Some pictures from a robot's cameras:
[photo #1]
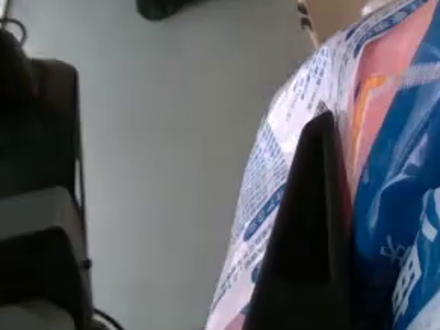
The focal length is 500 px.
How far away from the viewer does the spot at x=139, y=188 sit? Around 1.78 meters.
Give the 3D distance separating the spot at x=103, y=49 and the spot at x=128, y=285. Around 1.18 meters.
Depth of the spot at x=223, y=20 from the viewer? Around 2.11 meters.
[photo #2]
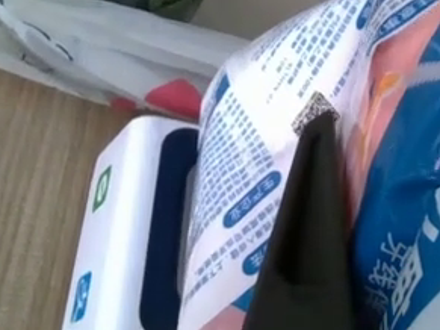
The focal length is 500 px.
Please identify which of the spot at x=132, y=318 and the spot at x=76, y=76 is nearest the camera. The spot at x=132, y=318.
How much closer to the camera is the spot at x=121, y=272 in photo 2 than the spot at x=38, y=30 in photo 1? 2.47 meters.
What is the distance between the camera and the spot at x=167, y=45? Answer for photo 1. Around 2.16 meters.
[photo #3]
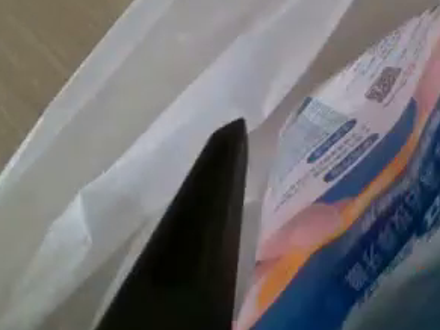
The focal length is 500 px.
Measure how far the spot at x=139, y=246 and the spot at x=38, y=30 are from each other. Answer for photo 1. Around 1.50 meters.
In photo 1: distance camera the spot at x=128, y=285 Around 1.58 meters.
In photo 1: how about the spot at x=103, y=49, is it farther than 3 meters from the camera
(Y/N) N.
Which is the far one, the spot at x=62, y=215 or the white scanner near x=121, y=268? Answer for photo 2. The spot at x=62, y=215.
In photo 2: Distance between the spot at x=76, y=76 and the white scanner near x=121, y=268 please Around 0.11 meters.
